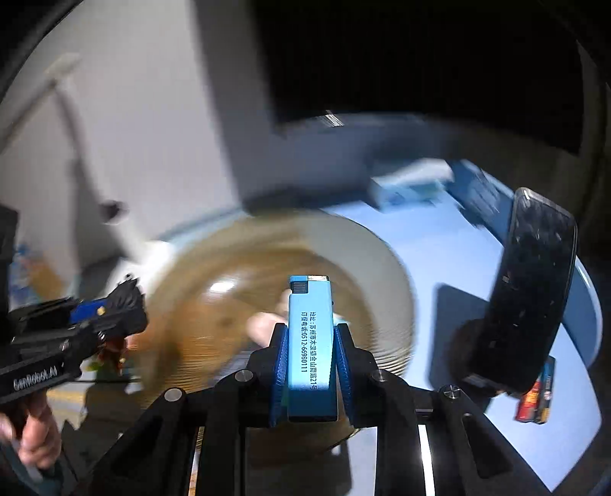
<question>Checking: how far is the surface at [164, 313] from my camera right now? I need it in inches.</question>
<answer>approximately 9.1in</answer>
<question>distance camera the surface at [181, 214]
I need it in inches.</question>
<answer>approximately 15.7in</answer>
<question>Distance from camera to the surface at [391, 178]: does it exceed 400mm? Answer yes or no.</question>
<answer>no</answer>
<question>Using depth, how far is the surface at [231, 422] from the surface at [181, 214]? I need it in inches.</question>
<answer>approximately 17.2in</answer>
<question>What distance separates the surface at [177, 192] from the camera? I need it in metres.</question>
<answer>approximately 0.365m</answer>
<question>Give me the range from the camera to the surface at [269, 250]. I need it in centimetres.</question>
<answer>approximately 29.9cm</answer>
